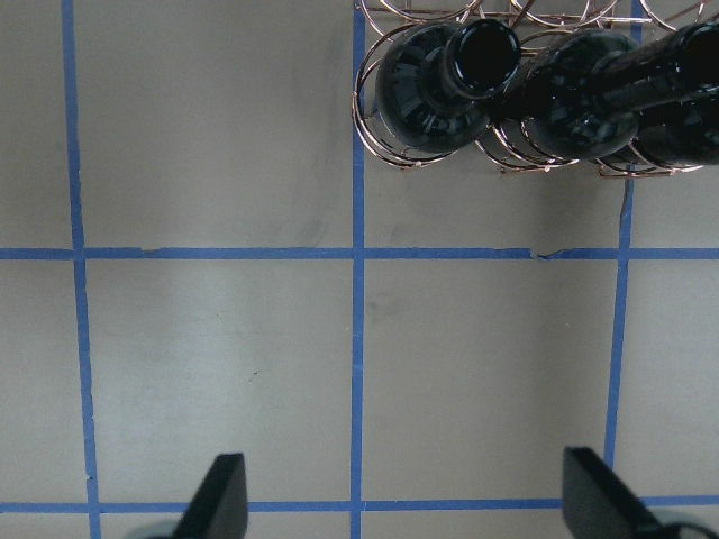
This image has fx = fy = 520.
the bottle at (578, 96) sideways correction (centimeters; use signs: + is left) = -10.4
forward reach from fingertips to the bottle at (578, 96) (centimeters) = 13.2
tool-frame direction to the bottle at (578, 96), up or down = up
